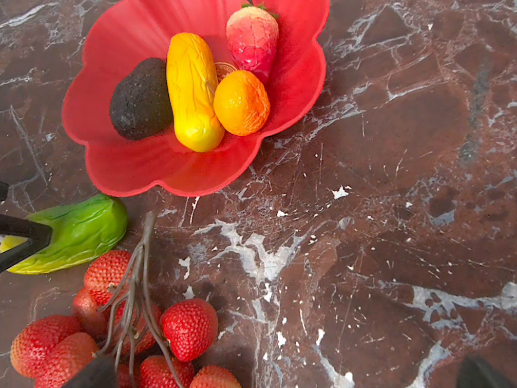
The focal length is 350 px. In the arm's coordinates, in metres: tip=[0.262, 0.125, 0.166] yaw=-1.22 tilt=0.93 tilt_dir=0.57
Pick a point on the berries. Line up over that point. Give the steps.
Berries: at (191, 328)
Spot straight below the gripper: (345, 357)
Offset right in the picture ≈ -0.099 m
Offset up in the picture ≈ 0.016 m
Picture right, in the arm's axes = (cos(yaw), sin(yaw)) = (cos(-1.22), sin(-1.22)) = (0.344, -0.939)
Picture up, in the arm's axes = (-sin(yaw), cos(yaw)) = (0.939, 0.344)
Move = offset right * picture right + offset up * picture up = -0.099 * (0.344, -0.939) + 0.016 * (0.939, 0.344) = (-0.019, 0.098) m
Target = tip + move = (0.262, 0.125) + (-0.019, 0.098) = (0.243, 0.223) m
Distance to move = sqrt((-0.019)^2 + 0.098^2) = 0.100 m
Lined up already (within 0.02 m)? 0.100 >= 0.02, so no
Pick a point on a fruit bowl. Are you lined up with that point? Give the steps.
Fruit bowl: at (122, 179)
Spot straight below the gripper: (345, 357)
Offset right in the picture ≈ -0.169 m
Offset up in the picture ≈ 0.124 m
Picture right, in the arm's axes = (cos(yaw), sin(yaw)) = (cos(-1.22), sin(-1.22)) = (0.344, -0.939)
Picture up, in the arm's axes = (-sin(yaw), cos(yaw)) = (0.939, 0.344)
Move = offset right * picture right + offset up * picture up = -0.169 * (0.344, -0.939) + 0.124 * (0.939, 0.344) = (0.058, 0.201) m
Target = tip + move = (0.262, 0.125) + (0.058, 0.201) = (0.320, 0.326) m
Distance to move = sqrt(0.058^2 + 0.201^2) = 0.209 m
Lined up (within 0.02 m)? 0.209 >= 0.02, so no
